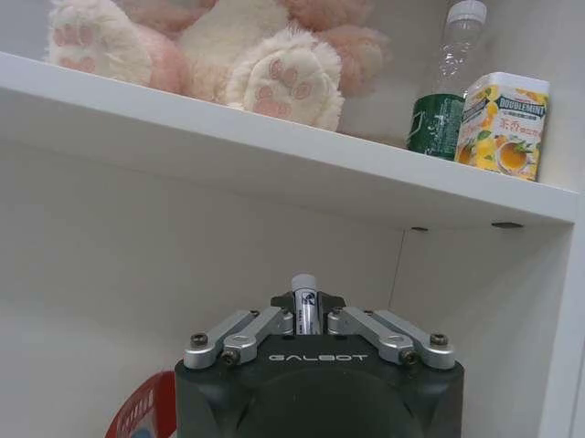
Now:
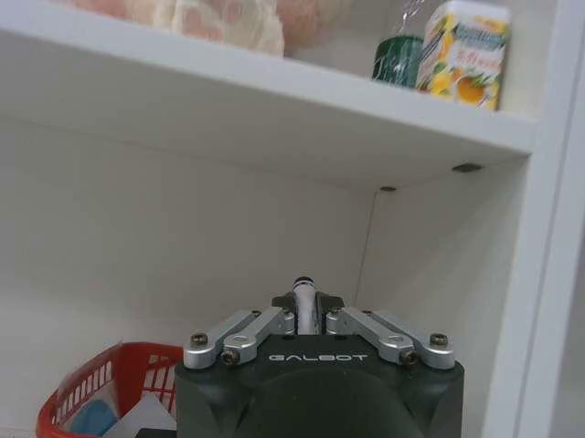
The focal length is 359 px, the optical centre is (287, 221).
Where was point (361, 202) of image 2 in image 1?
[391, 237]
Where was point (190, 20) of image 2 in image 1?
[262, 95]
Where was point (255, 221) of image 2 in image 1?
[289, 254]
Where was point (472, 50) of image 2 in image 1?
[514, 119]
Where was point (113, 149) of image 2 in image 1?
[157, 184]
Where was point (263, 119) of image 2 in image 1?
[321, 179]
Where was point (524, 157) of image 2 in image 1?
[567, 224]
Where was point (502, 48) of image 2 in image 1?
[542, 118]
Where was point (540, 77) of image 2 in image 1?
[582, 151]
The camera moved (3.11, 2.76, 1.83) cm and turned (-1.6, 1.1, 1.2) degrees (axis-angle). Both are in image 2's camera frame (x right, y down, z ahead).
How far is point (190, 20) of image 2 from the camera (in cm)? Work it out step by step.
Same point in image 1: (262, 95)
Lens distortion: small
Without the rotation = (262, 95) rotated by (1.6, -1.1, -1.2) degrees = (252, 84)
Shift in y = 84 − 20 = 64 px
Pixels from centre = 84 − 221 = -137 px
Depth = (focal length × move down − pixels from centre × move ahead) ÷ shift = (359 × 2.76 − (-137) × 1.83) ÷ 64 = (990.84 − (-250.71)) ÷ 64 = 1241.55 ÷ 64 = 19.4 cm
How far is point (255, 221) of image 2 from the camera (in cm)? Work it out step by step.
Same point in image 1: (289, 254)
Lens distortion: small
Without the rotation = (289, 254) rotated by (1.6, -1.1, -1.2) degrees = (283, 244)
Shift in x = 283 − 255 = 28 px
Pixels from centre = 283 − 287 = -4 px
Depth = (focal length × move right − pixels from centre × move ahead) ÷ shift = (359 × 3.11 − (-4) × 1.83) ÷ 28 = (1116.49 − (-7.32)) ÷ 28 = 1123.81 ÷ 28 = 40.1 cm
